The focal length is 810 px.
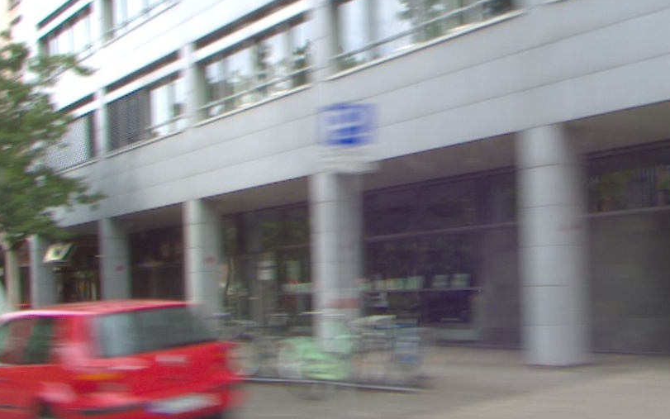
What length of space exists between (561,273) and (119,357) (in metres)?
7.04

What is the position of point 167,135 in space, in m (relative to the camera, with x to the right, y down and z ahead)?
(-4.46, -1.90, 24.05)

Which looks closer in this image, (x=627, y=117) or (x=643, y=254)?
(x=627, y=117)

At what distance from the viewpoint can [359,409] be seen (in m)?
9.48

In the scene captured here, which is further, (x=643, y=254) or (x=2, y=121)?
(x=2, y=121)

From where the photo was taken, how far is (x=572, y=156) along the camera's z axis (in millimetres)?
12421

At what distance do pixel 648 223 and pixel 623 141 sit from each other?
1.46m

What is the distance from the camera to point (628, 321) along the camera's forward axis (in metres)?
13.8

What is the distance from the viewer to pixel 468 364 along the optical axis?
44.8ft

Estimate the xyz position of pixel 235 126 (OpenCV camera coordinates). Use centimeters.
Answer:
(-229, -188, 2061)

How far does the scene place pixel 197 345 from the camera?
793 cm

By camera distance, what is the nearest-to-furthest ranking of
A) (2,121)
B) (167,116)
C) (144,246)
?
(2,121), (167,116), (144,246)

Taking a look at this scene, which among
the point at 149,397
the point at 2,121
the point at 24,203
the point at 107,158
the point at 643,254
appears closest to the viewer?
the point at 149,397

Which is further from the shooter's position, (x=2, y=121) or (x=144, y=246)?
(x=144, y=246)

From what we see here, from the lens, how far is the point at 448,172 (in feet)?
56.6

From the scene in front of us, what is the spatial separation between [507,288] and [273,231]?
1367 cm

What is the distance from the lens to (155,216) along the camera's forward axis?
1073 inches

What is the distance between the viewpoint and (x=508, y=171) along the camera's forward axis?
1646cm

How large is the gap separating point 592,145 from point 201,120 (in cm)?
1157

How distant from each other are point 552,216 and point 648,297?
2.87 m

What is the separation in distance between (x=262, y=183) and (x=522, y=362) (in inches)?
325

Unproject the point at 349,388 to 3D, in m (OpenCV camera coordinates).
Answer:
(0.21, 2.38, 11.27)

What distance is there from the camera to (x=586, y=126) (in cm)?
1241
